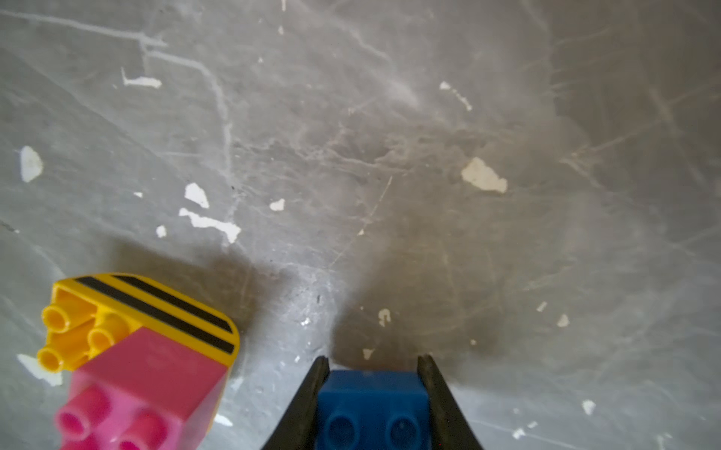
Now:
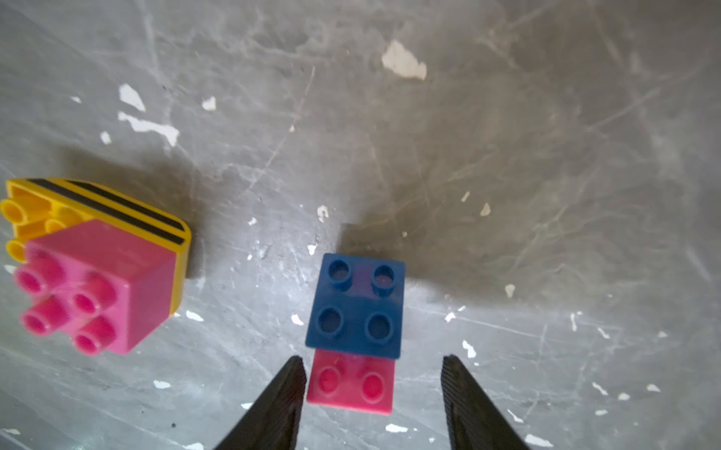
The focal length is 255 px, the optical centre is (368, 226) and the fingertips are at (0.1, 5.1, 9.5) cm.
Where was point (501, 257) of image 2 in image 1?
[579, 370]
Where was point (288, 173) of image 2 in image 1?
[351, 275]
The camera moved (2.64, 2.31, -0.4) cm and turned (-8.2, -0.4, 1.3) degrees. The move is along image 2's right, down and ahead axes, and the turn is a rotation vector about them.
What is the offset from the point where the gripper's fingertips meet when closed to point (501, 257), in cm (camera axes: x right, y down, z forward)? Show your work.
Same point in image 1: (579, 370)
Lens distortion: small
Without the rotation = (579, 370) rotated by (8.2, 0.4, -1.3) degrees = (571, 321)
Shift in x = 571 - 501 = 70 px
Pixels from centre = 571 - 368 = 203 px
Depth = (focal length × move right - pixels from centre × move ahead) / shift = (255 × 2.64 - 203 × (-0.4)) / 70 = (673.2 - (-81.2)) / 70 = 754.4 / 70 = 10.8 cm
Right of the camera = (x - centre x) × depth / focal length = (501 - 368) × 10.8 / 255 = 5.6 cm
Down from the camera = (y - centre y) × depth / focal length = (257 - 226) × 10.8 / 255 = 1.3 cm
From the fingertips = (right, down, depth) - fingertips = (5.6, 1.3, 10.8) - (0.1, 5.1, 9.5) = (5.5, -3.8, 1.3) cm
Would the fingertips close on that exact spot? no
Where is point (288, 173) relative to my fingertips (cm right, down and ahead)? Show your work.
Same point in image 1: (351, 275)
Lens distortion: small
Without the rotation = (351, 275) rotated by (8.2, 0.4, -1.3) degrees = (354, 238)
Shift in x = 354 - 288 = 66 px
Pixels from centre = 354 - 368 = -14 px
Depth = (focal length × move right - pixels from centre × move ahead) / shift = (255 × 2.64 - (-14) × (-0.4)) / 66 = (673.2 - 5.6) / 66 = 667.6 / 66 = 10.1 cm
Right of the camera = (x - centre x) × depth / focal length = (288 - 368) × 10.1 / 255 = -3.2 cm
Down from the camera = (y - centre y) × depth / focal length = (173 - 226) × 10.1 / 255 = -2.1 cm
From the fingertips = (right, down, depth) - fingertips = (-3.2, -2.1, 10.1) - (0.1, 5.1, 9.5) = (-3.3, -7.2, 0.6) cm
Would the fingertips close on that exact spot? no
